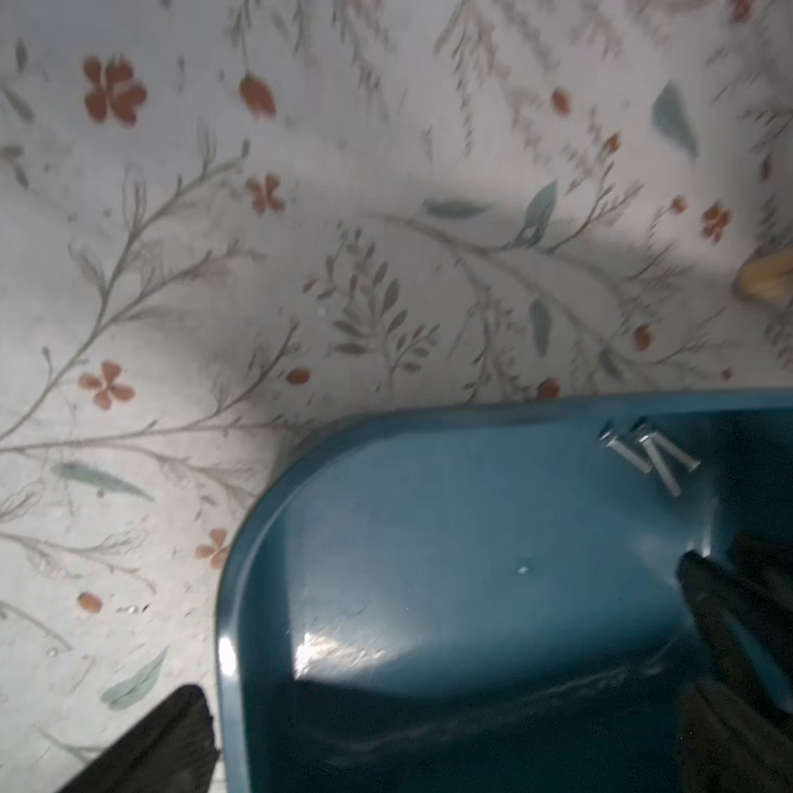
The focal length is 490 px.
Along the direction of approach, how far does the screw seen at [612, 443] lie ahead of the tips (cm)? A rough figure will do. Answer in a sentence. The axial distance from the jaws to the screw seen at [612, 443] is 14 centimeters.
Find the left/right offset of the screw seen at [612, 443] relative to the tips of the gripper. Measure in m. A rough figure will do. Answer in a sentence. The left-right offset of the screw seen at [612, 443] with respect to the end effector is 0.08 meters to the right.
